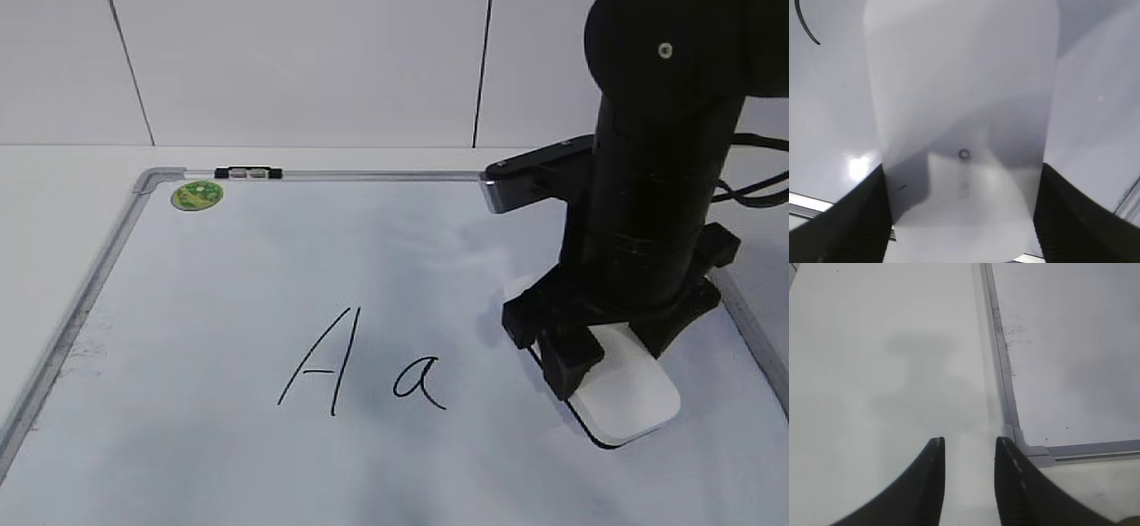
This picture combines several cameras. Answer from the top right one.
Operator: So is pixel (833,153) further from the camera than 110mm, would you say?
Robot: Yes
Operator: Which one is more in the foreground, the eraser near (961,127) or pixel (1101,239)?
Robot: Pixel (1101,239)
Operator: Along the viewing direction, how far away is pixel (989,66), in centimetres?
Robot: 8.4cm
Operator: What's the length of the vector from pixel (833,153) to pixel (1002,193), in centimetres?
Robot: 14.8cm
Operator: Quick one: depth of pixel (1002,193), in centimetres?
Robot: 10.4cm
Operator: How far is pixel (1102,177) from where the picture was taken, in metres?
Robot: 0.228m
